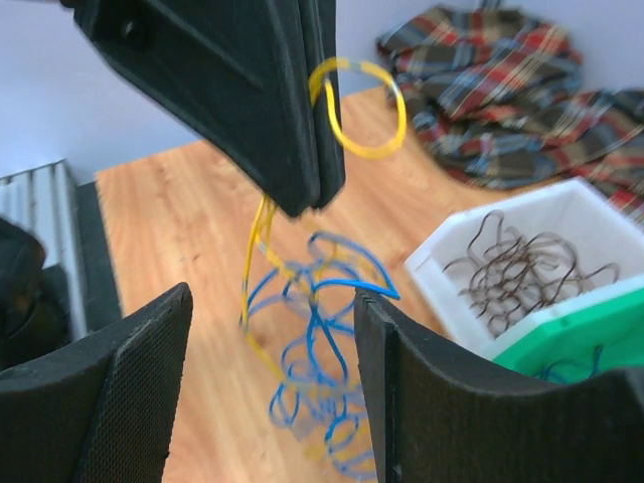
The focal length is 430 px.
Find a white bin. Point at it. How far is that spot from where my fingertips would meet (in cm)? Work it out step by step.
Where the fingertips would meet: at (273, 295), depth ≈ 14.9 cm
White bin: at (566, 210), depth ≈ 42.1 cm
Forward = object depth - fingertip depth = 42.1 - 14.9 = 27.2 cm
Right of the fingertips ≈ 27.6 cm
Down from the fingertips ≈ -4.7 cm
Distance = sqrt(forward^2 + right^2 + down^2) = sqrt(27.2^2 + 27.6^2 + (-4.7)^2) = 39.0 cm
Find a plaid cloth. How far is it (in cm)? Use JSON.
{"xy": [512, 130], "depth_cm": 55.9}
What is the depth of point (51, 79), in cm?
54.6
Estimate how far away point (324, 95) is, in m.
0.12
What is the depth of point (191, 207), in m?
0.54
